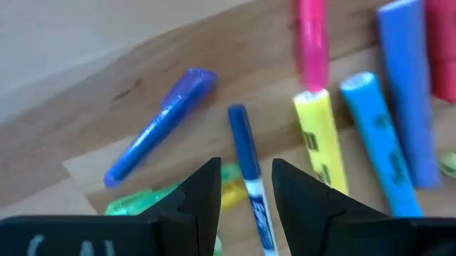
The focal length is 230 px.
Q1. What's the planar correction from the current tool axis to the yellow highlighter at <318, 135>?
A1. Approximately 3.9 centimetres right and 1.0 centimetres up.

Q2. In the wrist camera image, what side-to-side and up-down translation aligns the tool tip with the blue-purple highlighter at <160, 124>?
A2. It needs 4.6 centimetres left and 1.7 centimetres up.

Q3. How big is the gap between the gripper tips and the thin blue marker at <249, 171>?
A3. Around 2.8 centimetres, I'd say.

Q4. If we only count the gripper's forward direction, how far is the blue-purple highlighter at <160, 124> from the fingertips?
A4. Around 1.7 centimetres forward.

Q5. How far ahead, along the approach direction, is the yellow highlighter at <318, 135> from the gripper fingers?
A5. Estimated 2.1 centimetres.

